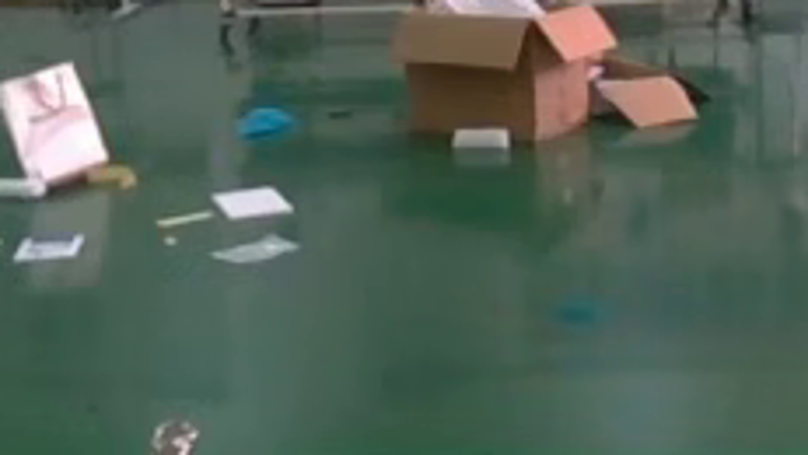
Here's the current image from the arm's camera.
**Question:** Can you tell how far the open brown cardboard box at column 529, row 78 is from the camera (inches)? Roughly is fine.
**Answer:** Its depth is about 172 inches.

